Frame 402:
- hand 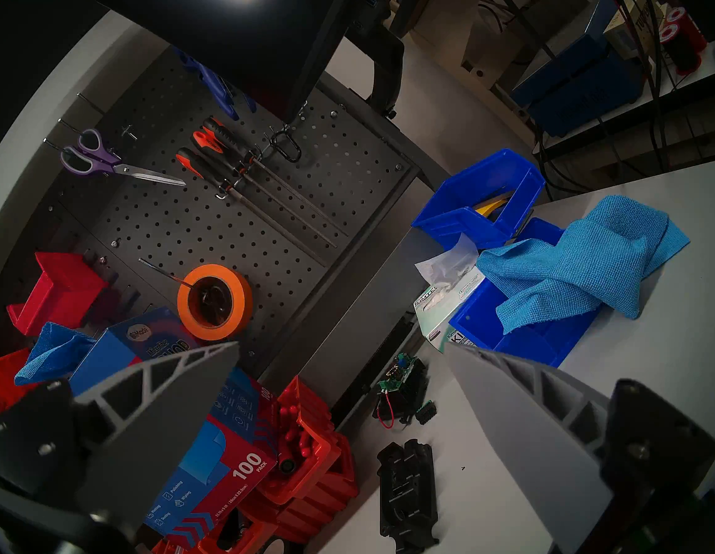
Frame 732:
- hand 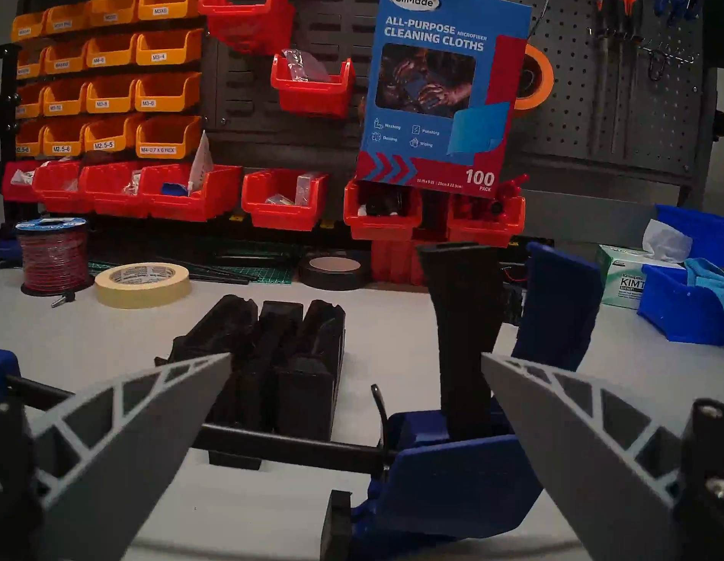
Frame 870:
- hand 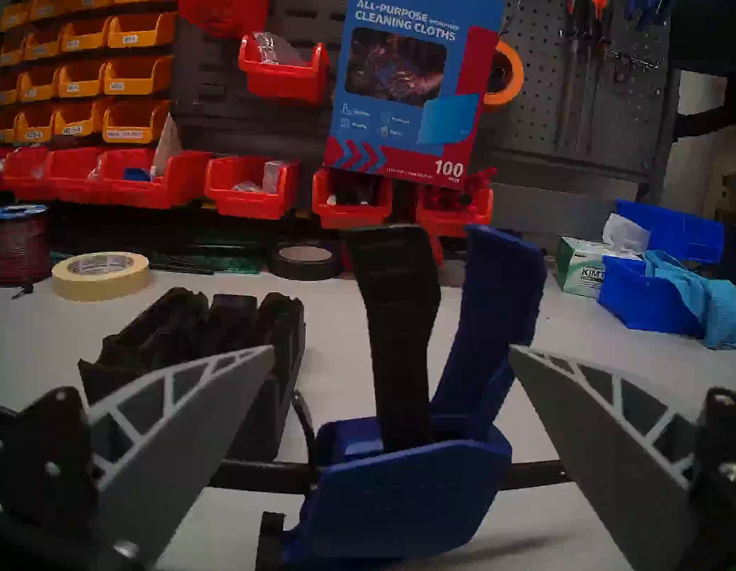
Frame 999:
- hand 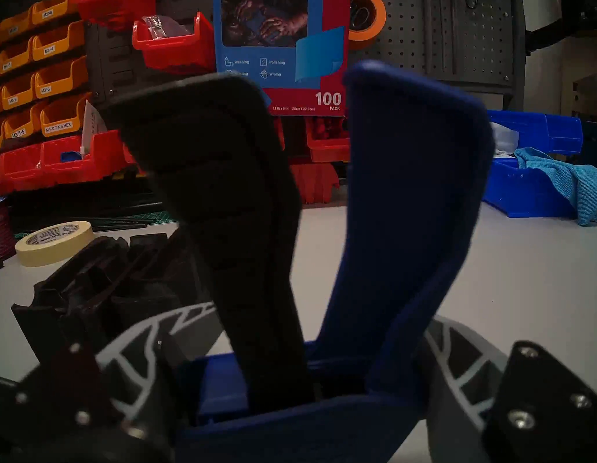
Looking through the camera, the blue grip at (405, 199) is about 6 cm away.
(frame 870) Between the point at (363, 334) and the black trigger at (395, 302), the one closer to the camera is the black trigger at (395, 302).
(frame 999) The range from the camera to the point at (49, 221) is 49 cm.
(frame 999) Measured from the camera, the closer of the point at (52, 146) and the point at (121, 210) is the point at (52, 146).
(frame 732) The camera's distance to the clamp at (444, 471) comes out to 14 cm.
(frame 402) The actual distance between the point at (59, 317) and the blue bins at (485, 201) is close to 67 cm.
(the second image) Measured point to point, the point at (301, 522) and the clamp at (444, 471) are 10 cm apart.
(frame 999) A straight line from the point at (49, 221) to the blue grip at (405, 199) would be 68 cm long.
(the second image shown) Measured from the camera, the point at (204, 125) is 64 cm away.
